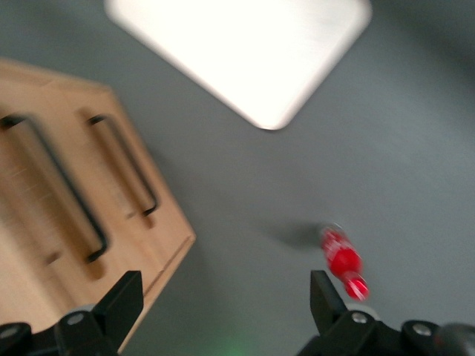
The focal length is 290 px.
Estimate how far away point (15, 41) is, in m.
0.547
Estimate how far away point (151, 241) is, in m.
0.439
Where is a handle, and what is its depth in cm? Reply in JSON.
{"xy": [9, 122], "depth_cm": 29.1}
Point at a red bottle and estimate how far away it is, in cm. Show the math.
Pixel: (344, 259)
Opposite edges: (330, 270), (357, 253)
Size in pixels = sqrt((357 - 330)^2 + (270 - 253)^2) = 32 px
Physical size: about 5.2 cm
Distance = focal length * physical size / size in pixels = 290 * 5.2 / 32 = 47.1 cm
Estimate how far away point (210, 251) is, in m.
0.594
